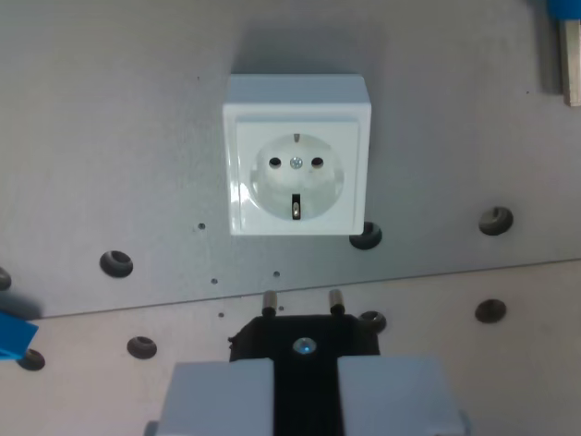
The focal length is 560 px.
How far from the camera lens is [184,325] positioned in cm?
33.5

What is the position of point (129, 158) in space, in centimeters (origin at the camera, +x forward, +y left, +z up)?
(28.4, 8.1, 3.0)

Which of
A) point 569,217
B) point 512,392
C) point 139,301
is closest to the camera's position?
point 569,217

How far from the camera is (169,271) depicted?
1.037 feet

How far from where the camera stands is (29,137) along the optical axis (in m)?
0.28

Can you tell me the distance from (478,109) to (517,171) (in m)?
0.04

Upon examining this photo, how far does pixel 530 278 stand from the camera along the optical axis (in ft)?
1.05

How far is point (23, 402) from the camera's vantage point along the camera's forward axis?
366mm

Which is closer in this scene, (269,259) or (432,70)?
(432,70)

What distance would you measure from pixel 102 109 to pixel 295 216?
4.36 inches

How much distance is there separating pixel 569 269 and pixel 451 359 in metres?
0.09

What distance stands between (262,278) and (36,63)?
0.517 feet

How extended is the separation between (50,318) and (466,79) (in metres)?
0.27

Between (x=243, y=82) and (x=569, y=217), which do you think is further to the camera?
(x=569, y=217)

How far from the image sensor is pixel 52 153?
28.4 centimetres

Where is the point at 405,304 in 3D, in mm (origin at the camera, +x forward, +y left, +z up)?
(328, -67, -51)

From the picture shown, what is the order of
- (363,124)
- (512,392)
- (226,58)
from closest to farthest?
(363,124) → (226,58) → (512,392)

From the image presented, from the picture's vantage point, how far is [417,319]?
33.4 centimetres

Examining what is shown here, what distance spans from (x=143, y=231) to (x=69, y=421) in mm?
160

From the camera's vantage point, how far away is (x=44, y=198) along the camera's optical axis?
0.971ft

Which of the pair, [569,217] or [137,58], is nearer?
[137,58]

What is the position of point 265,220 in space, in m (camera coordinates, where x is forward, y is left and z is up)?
(0.243, 0.011, -0.001)

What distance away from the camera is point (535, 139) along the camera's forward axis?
280 mm
